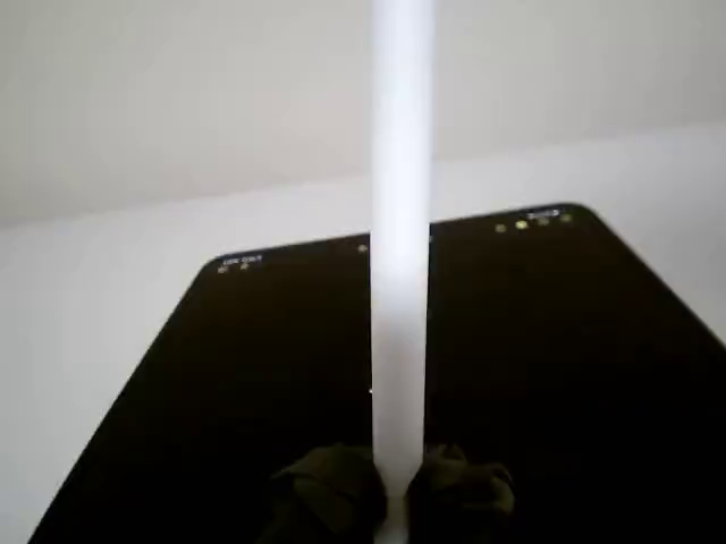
Query: What's the distance from my viewpoint to the spot at pixel (302,24)? Give it in cm. Format: JSON
Result: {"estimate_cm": 30.5}
Query: Less than 50 cm from the camera: is that where the spot at pixel (216,78) is? Format: JSON
Result: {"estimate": true}
Query: Please compute the straight-line distance between the spot at pixel (216,78) and the spot at pixel (201,64). Give it in cm. Format: JSON
Result: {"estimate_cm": 1.5}
Query: How far is the spot at pixel (158,19) from where the picture was taken? Give it in cm. Format: JSON
Result: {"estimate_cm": 31.2}
Query: From the camera, how far is the spot at pixel (296,58)? Give it in cm. Format: JSON
Result: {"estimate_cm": 31.8}
Query: Estimate the camera's range to the spot at pixel (201,64). Give it in cm. Format: JSON
Result: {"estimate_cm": 32.7}
